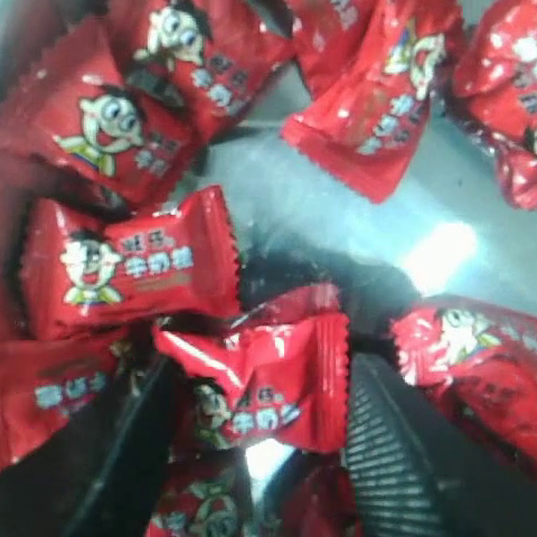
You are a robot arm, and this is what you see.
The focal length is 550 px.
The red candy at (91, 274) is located 45 millimeters from the end effector's fingertips.
